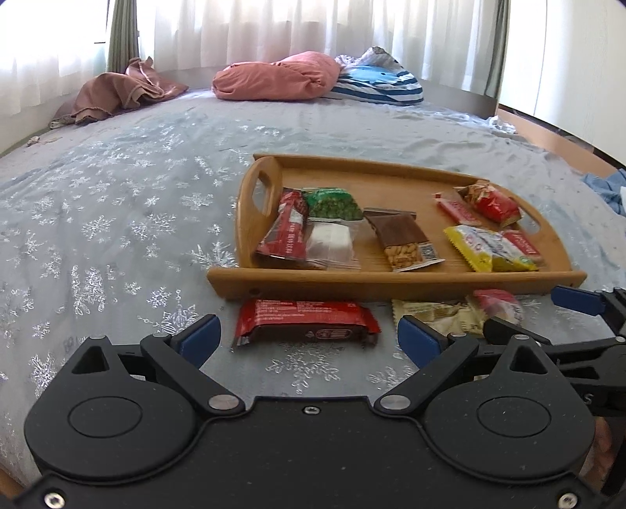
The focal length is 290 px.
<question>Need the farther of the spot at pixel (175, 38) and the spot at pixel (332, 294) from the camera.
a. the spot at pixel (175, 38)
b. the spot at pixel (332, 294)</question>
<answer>a</answer>
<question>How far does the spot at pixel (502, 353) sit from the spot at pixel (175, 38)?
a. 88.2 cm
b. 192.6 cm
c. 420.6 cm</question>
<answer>b</answer>
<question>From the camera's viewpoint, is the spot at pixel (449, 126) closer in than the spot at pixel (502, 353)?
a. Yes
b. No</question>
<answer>b</answer>
